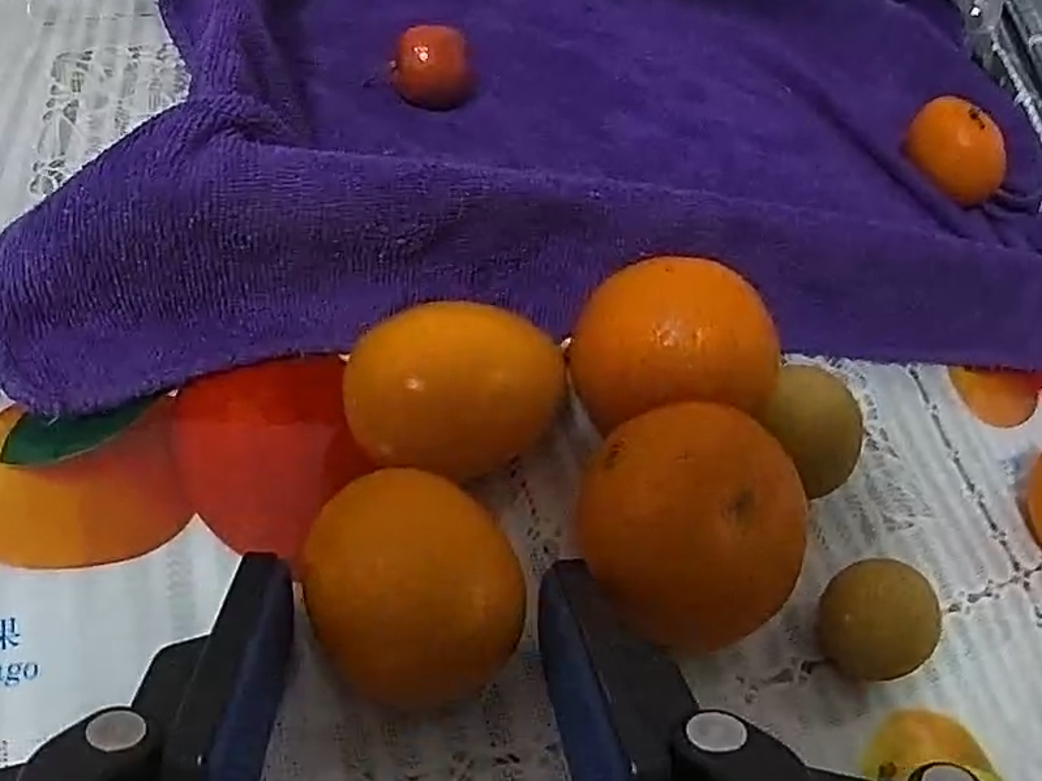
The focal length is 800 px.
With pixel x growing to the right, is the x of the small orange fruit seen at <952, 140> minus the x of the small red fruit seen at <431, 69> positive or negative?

Positive

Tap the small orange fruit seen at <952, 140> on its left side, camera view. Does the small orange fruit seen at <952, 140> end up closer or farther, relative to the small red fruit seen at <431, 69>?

Farther

